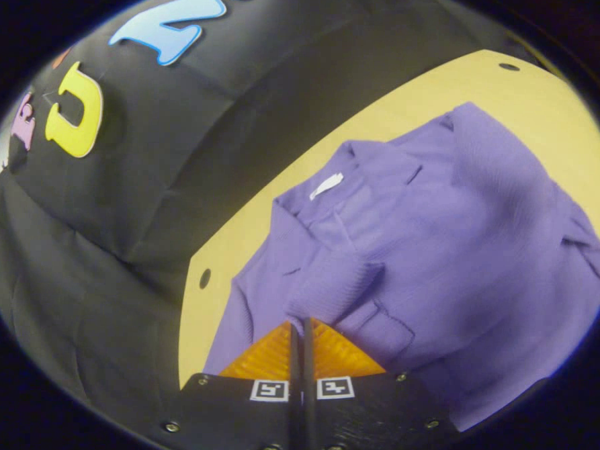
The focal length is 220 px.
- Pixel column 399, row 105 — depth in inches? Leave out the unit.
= 11.8
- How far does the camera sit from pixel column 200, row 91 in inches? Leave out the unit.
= 11.7
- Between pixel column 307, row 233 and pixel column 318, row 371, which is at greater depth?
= pixel column 307, row 233
